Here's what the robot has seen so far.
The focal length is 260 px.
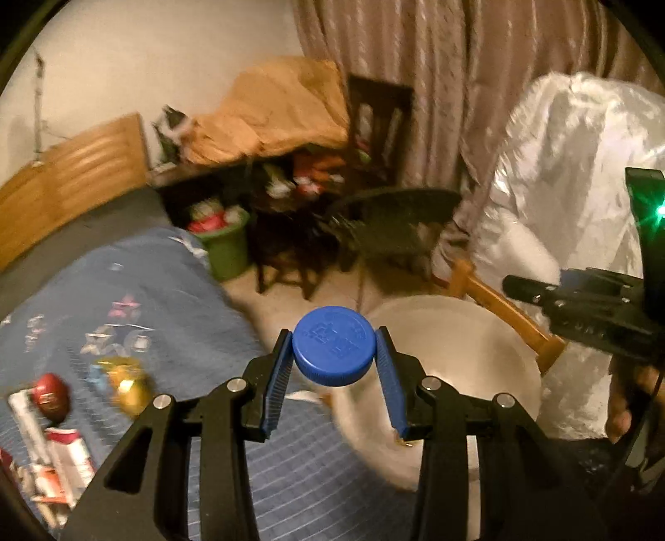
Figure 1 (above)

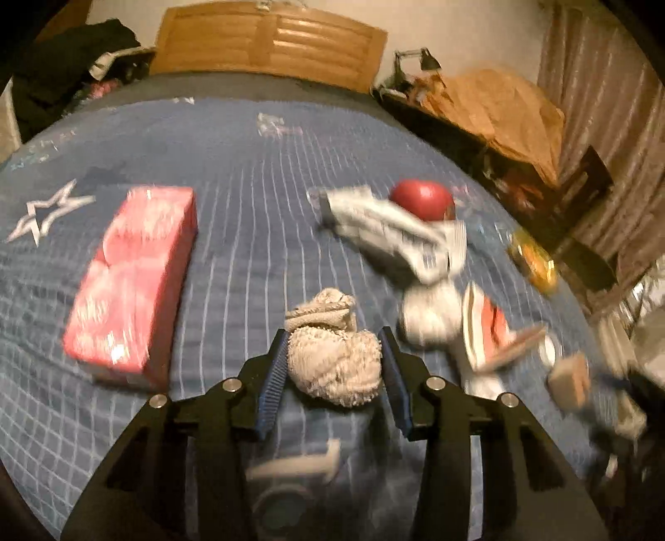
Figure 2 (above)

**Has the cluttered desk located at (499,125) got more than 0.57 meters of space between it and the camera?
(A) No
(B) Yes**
B

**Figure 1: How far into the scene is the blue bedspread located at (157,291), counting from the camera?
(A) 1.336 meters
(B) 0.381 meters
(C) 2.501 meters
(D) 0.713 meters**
B

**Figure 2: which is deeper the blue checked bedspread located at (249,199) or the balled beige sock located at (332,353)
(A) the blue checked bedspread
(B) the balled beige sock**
A

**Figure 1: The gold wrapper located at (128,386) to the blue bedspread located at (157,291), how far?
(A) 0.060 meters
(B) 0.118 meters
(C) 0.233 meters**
C

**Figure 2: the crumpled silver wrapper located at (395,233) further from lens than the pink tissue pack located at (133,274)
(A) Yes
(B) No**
A

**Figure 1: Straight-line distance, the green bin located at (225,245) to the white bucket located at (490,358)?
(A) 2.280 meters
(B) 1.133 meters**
B

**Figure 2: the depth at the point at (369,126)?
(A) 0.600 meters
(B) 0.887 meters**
A

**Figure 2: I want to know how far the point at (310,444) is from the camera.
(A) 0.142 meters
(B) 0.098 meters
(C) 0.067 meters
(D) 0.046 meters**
B

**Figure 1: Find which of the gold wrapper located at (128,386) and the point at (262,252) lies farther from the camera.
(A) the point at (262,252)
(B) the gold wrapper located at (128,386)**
A

